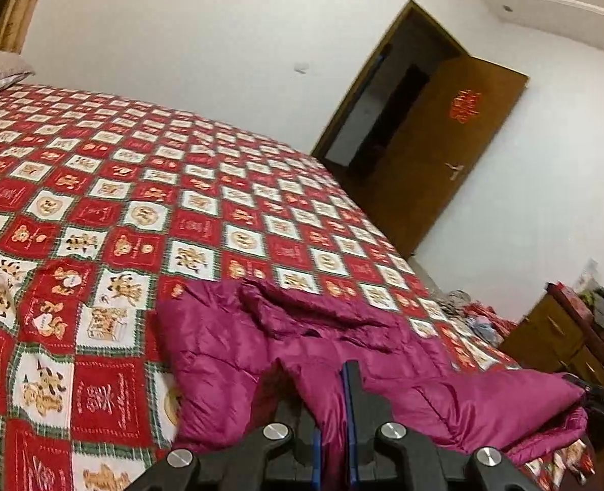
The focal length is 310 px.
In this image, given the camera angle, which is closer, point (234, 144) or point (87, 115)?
point (87, 115)

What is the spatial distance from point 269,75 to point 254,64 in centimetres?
14.8

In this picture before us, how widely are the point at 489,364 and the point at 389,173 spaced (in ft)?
8.065

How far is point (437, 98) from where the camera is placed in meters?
2.434

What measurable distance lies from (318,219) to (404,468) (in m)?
0.783

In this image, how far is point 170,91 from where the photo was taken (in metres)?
1.796

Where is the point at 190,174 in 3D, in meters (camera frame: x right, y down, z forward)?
(-0.266, -0.176, 0.703)

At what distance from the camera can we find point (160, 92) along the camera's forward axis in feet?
5.807

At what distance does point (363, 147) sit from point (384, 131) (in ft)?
1.247

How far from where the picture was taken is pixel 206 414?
0.228 metres

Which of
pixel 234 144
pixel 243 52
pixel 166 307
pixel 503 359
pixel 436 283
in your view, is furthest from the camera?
pixel 436 283

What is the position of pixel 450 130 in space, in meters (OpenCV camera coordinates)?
(1.206, -0.999, 2.282)

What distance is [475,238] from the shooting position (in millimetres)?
2052

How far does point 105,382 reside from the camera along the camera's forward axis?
23.6cm

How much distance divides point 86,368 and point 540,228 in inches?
87.52

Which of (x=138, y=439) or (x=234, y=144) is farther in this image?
(x=234, y=144)

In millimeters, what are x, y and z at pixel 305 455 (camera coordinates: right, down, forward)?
(0, 54, 68)

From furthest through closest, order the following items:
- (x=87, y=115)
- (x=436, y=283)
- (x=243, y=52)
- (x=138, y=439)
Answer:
(x=436, y=283)
(x=243, y=52)
(x=87, y=115)
(x=138, y=439)

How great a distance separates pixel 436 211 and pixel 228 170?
6.439 feet

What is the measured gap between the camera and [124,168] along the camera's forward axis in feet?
1.951

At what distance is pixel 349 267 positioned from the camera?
680 millimetres

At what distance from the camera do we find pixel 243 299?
15.60 inches

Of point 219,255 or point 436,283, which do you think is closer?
point 219,255
